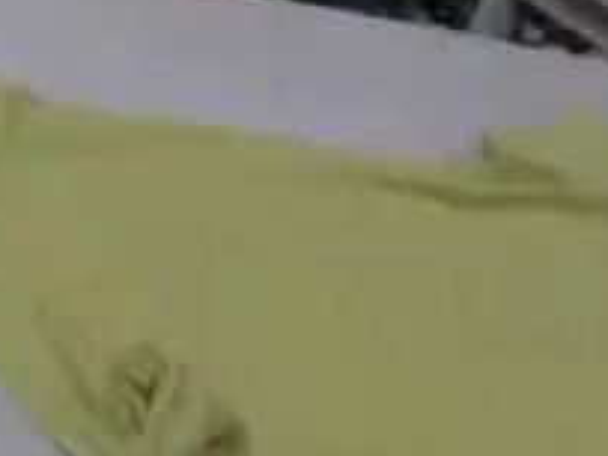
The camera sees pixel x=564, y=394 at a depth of 36.3 centimetres.
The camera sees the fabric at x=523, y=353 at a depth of 37.8 centimetres.
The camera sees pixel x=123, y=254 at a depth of 34.3 centimetres.
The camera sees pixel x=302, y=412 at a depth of 30.5 centimetres.
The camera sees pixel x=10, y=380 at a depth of 27.2 centimetres.
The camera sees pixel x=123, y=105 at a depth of 46.5 centimetres.
